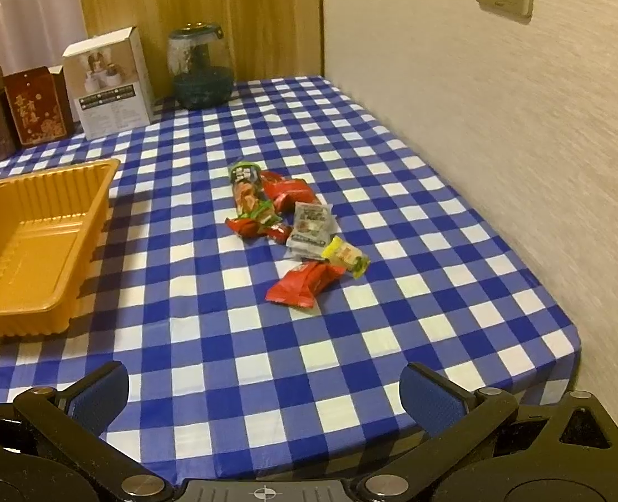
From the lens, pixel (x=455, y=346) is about 0.336 m away.
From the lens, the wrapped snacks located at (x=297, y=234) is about 0.421 m away.
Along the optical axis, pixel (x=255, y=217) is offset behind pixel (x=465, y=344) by 0.123 m.
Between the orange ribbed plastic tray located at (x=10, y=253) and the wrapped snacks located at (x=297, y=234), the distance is 0.379 m.
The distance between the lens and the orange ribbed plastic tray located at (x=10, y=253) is 0.445 m.
